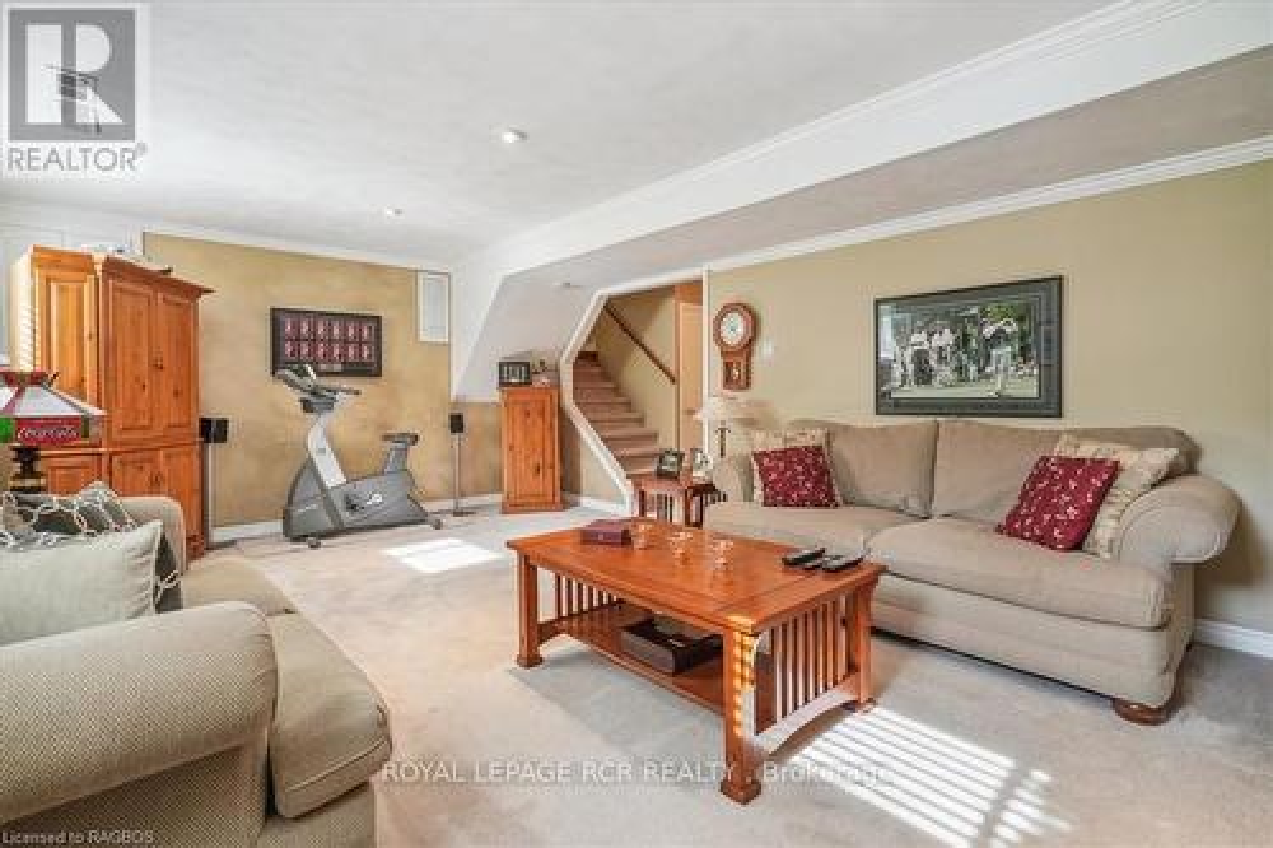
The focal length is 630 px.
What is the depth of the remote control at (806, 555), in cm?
232.0
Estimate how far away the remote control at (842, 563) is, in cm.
224.8
